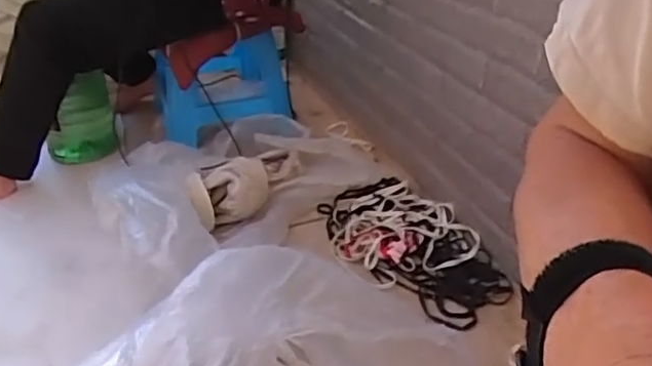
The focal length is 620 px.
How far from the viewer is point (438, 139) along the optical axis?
121.8cm

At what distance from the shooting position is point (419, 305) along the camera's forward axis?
3.308ft

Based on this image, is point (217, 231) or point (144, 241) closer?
point (144, 241)

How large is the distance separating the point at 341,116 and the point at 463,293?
76.7 cm

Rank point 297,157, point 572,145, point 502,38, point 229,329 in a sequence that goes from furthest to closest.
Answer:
point 297,157
point 502,38
point 229,329
point 572,145

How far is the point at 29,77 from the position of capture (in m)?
1.342

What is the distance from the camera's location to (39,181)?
1371 mm

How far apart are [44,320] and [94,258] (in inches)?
5.54

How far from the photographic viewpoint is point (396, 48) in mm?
1327

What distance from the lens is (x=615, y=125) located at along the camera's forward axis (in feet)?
0.902

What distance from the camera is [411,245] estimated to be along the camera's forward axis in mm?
1129

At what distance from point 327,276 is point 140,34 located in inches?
33.62

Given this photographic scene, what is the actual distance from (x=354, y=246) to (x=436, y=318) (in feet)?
0.706

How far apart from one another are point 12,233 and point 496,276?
877mm

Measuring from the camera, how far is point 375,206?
1259 millimetres

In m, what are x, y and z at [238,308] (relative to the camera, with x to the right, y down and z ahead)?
(-0.087, 0.124, 0.617)

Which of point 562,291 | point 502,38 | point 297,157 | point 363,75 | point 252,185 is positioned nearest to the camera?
point 562,291

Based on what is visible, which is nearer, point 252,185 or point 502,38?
point 502,38

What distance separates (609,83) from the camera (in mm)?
271

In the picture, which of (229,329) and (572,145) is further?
(229,329)

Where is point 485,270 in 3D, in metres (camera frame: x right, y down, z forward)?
(0.273, 0.150, 1.091)

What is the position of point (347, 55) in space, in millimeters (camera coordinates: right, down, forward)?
(57, -341, 1660)

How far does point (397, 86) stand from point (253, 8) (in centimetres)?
35.2
